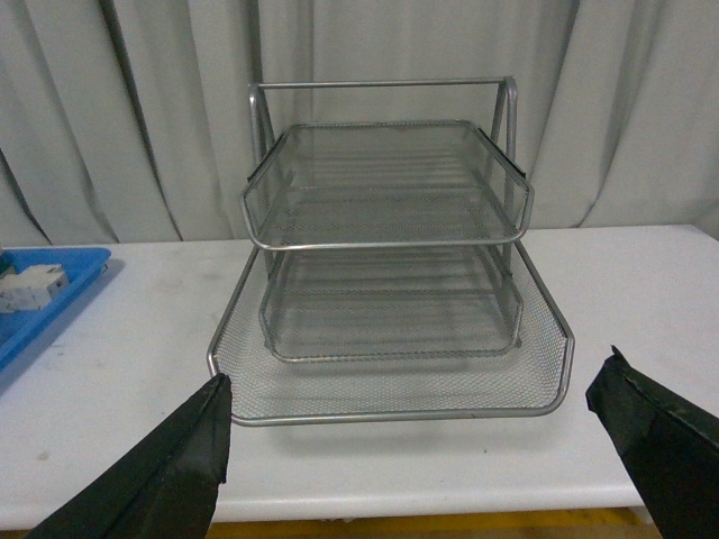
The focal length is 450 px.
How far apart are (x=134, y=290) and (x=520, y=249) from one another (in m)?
0.520

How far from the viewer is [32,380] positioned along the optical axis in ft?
1.592

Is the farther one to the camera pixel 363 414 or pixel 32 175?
pixel 32 175

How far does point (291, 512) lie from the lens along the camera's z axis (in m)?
0.349

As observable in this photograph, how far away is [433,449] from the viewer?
39.5cm

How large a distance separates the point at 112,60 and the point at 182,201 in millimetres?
211

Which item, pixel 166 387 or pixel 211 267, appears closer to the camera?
pixel 166 387

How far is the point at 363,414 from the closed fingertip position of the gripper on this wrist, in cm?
22.5

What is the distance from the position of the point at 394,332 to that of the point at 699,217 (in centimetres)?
57.5

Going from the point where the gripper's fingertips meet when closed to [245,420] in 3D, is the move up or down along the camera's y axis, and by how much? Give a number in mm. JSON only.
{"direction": "down", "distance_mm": 79}

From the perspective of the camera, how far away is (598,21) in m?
0.578

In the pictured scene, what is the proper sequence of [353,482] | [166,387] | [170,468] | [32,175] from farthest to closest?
1. [32,175]
2. [166,387]
3. [353,482]
4. [170,468]

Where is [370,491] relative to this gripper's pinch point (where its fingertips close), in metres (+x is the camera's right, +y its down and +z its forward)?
(0.000, 0.154, 0.262)

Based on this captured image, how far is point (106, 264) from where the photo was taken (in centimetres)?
69.6

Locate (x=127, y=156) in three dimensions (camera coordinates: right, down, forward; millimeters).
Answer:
(-345, -176, 658)

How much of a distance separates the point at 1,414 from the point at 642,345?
0.687 meters

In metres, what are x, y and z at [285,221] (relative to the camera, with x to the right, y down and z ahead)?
(-0.089, -0.064, 0.537)

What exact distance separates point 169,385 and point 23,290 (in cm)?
27.5

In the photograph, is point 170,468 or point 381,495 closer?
point 170,468

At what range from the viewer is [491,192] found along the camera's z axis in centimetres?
53.4

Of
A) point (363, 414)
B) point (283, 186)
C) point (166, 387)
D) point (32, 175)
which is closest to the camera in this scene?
point (363, 414)

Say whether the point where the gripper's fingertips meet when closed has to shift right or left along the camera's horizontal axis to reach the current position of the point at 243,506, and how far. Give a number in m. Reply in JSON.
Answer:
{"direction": "left", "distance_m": 0.101}

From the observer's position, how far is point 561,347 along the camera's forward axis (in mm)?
320

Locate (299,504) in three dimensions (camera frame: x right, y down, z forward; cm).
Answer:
(-4.8, 18.2, 35.2)

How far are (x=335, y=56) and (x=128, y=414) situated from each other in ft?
1.647

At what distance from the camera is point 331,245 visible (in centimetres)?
38.4

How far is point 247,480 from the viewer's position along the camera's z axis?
0.373 metres
